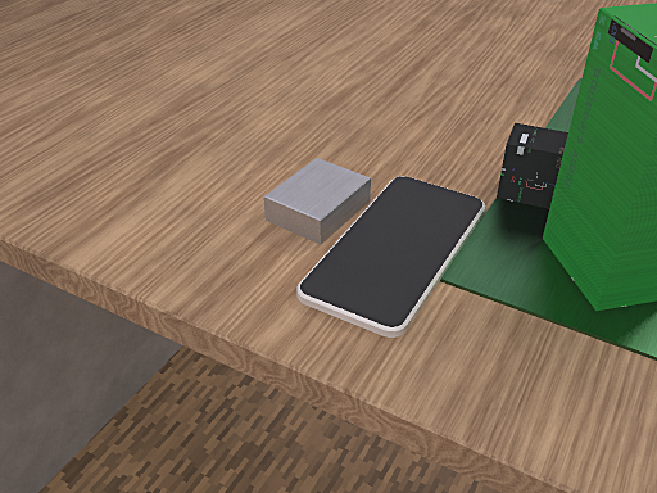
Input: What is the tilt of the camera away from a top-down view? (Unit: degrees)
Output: 51
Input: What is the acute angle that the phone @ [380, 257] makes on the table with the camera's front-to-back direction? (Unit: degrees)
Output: 30
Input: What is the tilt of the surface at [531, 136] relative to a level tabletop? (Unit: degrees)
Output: 0
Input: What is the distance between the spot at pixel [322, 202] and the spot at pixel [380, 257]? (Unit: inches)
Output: 2.3
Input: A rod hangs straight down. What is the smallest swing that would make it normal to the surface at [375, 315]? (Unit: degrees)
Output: 2
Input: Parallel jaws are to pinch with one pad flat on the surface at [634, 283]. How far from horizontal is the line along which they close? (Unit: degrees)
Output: 0
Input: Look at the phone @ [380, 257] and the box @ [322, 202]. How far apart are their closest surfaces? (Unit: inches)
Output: 0.2
